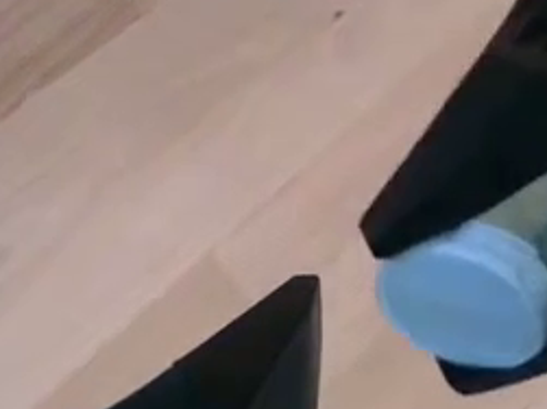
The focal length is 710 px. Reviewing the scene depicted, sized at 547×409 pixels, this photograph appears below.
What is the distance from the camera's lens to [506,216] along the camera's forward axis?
101 millimetres

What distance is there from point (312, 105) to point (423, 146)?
220mm

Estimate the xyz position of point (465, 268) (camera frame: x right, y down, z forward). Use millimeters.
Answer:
(28, 9, 99)

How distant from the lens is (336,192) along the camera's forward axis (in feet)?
1.10

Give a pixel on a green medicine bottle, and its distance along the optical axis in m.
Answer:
(495,273), 0.098 m

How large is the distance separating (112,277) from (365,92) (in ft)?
0.46

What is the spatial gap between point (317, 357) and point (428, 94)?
26.3 cm

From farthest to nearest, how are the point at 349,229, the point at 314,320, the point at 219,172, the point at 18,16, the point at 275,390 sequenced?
the point at 349,229
the point at 219,172
the point at 18,16
the point at 314,320
the point at 275,390

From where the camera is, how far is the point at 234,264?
0.32 m

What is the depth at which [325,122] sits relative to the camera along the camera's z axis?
1.078 feet

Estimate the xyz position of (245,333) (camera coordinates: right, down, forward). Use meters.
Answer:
(-0.003, 0.016, 0.087)

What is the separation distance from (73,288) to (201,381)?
235 millimetres

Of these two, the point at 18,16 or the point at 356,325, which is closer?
the point at 18,16

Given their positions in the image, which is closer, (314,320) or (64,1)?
(314,320)

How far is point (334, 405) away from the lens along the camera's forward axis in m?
0.35

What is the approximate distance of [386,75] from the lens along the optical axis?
337 mm

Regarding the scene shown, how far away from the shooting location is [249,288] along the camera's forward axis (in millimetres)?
326

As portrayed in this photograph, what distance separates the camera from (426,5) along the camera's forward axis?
34.0cm
